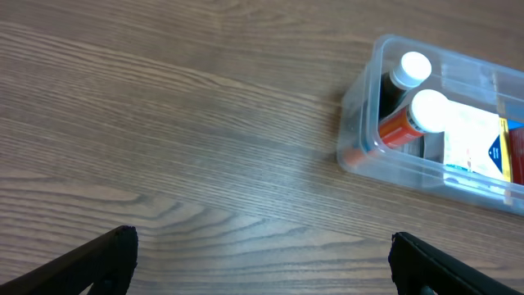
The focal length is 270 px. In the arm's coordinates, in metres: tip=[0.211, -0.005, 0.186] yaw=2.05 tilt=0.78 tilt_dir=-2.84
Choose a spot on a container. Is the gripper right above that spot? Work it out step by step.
Container: pixel (481, 84)
Where the gripper would land: (230, 236)
Error right in the picture: about 0.273 m
Error up in the picture: about 0.166 m
Picture right, in the arm's axes = (cos(yaw), sin(yaw)) = (cos(2.05), sin(2.05)) = (-0.461, 0.887)
Picture up, in the arm's axes = (-sin(yaw), cos(yaw)) = (-0.887, -0.461)
Move = error right * picture right + error up * picture up = 0.273 * (-0.461, 0.887) + 0.166 * (-0.887, -0.461) = (-0.273, 0.166) m
New position = tip + move = (0.211, -0.005) + (-0.273, 0.166) = (-0.062, 0.161) m
Distance to move = sqrt((-0.273)^2 + 0.166^2) = 0.320 m
Lined up (within 0.02 m)? 0.320 >= 0.02, so no
